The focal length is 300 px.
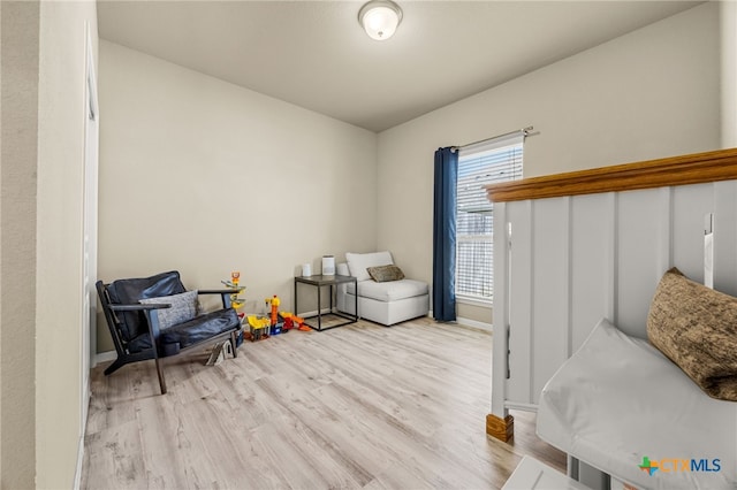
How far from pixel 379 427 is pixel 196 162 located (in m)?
2.94

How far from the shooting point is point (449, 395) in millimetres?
2021

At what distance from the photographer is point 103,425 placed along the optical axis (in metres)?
1.69

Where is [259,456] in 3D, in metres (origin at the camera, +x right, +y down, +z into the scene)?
(-0.52, 1.01, 1.46)

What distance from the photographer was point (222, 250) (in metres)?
3.26

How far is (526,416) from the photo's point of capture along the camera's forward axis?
1.76 meters

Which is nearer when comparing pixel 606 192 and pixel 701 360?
pixel 701 360

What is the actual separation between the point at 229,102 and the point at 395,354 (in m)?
3.13

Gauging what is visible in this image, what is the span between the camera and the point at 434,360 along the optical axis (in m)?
2.60

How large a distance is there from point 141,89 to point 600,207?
359 cm

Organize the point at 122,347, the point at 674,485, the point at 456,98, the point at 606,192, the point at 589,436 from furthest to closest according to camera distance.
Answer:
1. the point at 456,98
2. the point at 122,347
3. the point at 606,192
4. the point at 589,436
5. the point at 674,485

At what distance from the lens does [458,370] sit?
240 cm

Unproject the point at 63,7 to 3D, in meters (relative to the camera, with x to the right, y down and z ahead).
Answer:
(-0.90, -0.71, 0.91)

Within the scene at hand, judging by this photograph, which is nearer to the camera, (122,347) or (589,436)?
(589,436)

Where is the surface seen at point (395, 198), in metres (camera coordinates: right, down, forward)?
(0.40, -0.70, 4.56)

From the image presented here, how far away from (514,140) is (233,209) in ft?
10.3

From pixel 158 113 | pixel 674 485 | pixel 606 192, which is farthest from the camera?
pixel 158 113

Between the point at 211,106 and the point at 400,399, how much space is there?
3.30 m

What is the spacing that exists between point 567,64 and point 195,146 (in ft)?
12.1

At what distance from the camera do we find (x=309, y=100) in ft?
12.3

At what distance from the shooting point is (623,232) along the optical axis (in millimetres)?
1140

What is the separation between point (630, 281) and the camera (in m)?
1.12
